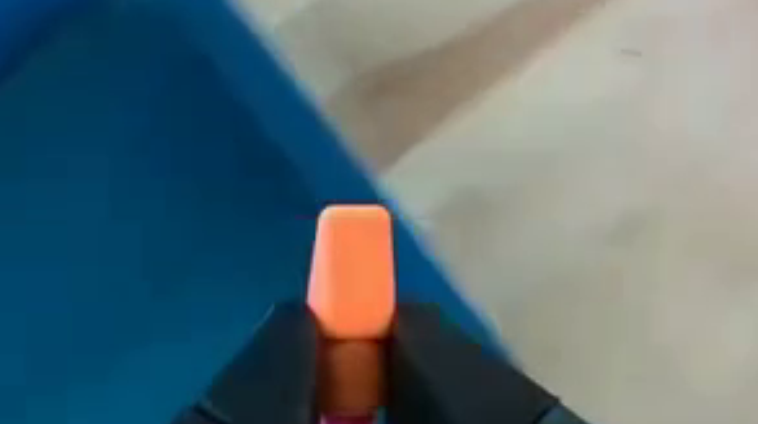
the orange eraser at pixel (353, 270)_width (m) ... 0.010
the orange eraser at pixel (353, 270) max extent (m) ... 0.017
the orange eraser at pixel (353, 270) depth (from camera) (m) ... 0.101
